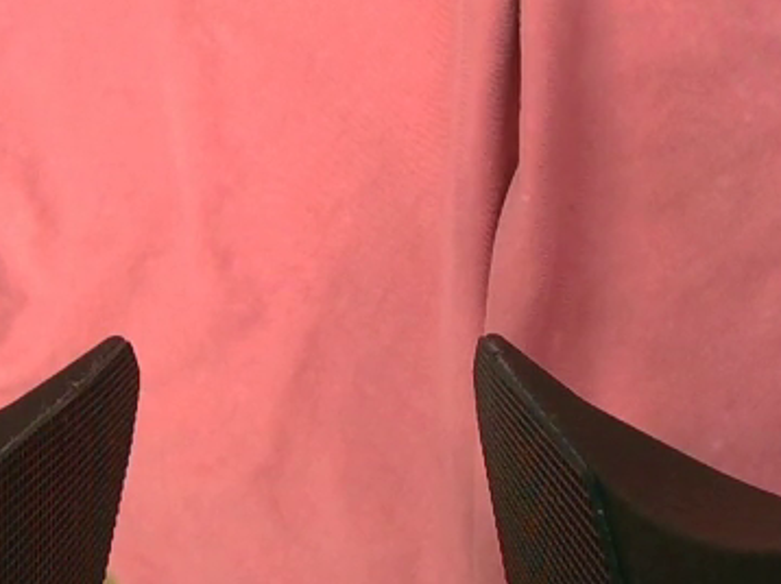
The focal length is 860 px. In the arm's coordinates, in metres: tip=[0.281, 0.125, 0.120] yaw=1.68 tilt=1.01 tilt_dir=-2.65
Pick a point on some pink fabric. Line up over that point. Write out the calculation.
Pink fabric: at (293, 53)
Where the gripper would land: (504, 322)
Error right in the picture ~ -0.069 m
Error up in the picture ~ 0.085 m
Picture right, in the arm's axes = (cos(yaw), sin(yaw)) = (cos(1.68), sin(1.68)) = (-0.109, 0.994)
Picture up, in the arm's axes = (-sin(yaw), cos(yaw)) = (-0.994, -0.109)
Move = error right * picture right + error up * picture up = -0.069 * (-0.109, 0.994) + 0.085 * (-0.994, -0.109) = (-0.077, -0.078) m
New position = tip + move = (0.281, 0.125) + (-0.077, -0.078) = (0.204, 0.047) m
Distance to move = sqrt((-0.077)**2 + (-0.078)**2) = 0.110 m
Lined up already (within 0.02 m)? 0.110 >= 0.02, so no
